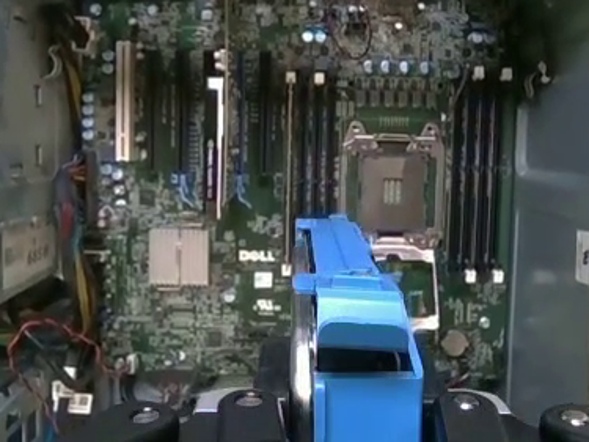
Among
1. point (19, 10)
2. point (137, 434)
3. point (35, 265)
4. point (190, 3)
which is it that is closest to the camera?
point (137, 434)

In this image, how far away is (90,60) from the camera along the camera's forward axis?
0.445m

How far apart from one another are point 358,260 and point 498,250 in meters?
0.330

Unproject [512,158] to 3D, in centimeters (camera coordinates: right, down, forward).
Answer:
(16.3, -4.7, 46.1)

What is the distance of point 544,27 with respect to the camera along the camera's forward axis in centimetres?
40.5

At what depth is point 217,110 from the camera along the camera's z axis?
0.385 meters

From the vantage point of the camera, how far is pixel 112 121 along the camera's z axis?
1.479 ft

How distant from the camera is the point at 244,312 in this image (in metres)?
0.475

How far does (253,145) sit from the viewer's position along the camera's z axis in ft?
1.497

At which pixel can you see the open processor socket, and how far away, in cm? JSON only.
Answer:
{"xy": [401, 186], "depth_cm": 46.2}

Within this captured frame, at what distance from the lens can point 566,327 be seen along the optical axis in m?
0.378

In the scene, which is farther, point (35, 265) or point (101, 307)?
point (101, 307)

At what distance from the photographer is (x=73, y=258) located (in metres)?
0.395

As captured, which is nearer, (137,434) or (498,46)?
(137,434)

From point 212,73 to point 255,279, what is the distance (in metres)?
0.155

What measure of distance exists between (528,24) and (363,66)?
4.69 inches

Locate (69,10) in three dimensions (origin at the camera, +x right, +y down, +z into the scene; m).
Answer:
(-0.155, -0.145, 0.420)

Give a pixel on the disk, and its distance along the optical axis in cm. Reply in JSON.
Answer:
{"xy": [360, 381], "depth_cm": 11.9}

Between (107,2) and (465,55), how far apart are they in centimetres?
26.5
